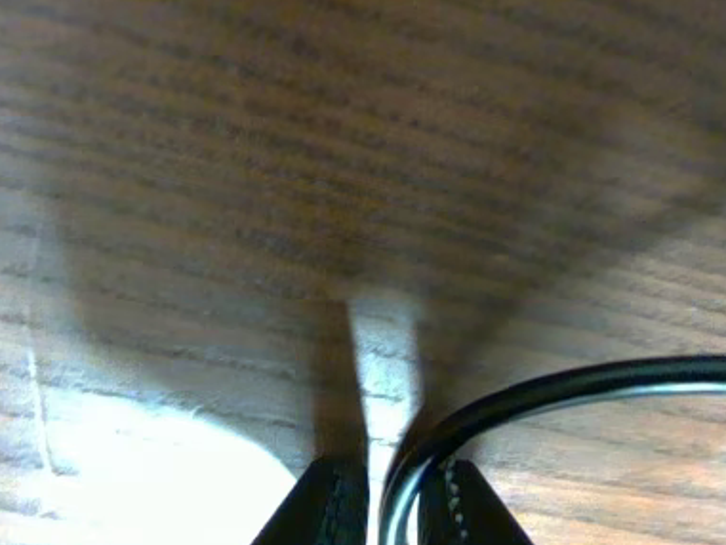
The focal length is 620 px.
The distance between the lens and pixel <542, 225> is 0.080 m.
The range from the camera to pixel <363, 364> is 0.087 m.
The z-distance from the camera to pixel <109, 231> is 0.076 m.
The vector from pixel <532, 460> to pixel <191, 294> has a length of 0.059 m.
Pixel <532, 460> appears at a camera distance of 0.098 m.
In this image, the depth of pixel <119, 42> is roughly 0.067 m.
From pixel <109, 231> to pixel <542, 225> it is 0.054 m.
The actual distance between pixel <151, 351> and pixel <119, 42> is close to 0.039 m.
